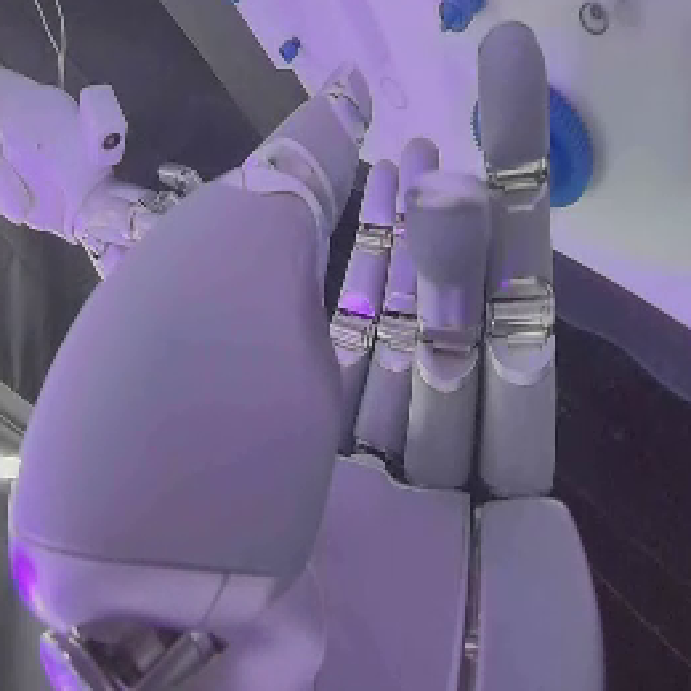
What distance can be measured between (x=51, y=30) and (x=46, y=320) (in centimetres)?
77.7

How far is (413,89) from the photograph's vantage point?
18.3 cm

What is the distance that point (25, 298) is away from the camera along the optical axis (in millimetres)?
904

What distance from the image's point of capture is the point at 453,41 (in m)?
0.139

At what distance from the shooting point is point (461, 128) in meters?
0.180

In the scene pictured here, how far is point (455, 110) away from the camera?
0.564ft

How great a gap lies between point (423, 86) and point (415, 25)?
0.106 feet

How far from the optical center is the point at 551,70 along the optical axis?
0.376ft

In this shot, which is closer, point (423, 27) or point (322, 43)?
point (423, 27)

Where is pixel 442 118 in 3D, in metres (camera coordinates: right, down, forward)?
(0.058, -0.099, 0.184)

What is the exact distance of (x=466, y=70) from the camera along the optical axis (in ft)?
0.482

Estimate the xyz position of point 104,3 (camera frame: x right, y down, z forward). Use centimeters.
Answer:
(-62.4, -70.5, 61.6)

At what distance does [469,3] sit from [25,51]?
4.267 ft

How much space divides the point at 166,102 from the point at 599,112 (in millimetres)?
944

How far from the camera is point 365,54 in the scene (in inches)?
7.42

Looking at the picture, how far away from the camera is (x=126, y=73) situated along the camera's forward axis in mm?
711

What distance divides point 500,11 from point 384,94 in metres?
0.106

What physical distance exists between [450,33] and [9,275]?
135.9 cm

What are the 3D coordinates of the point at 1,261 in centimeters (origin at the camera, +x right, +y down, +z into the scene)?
(-112.3, -15.9, 82.0)
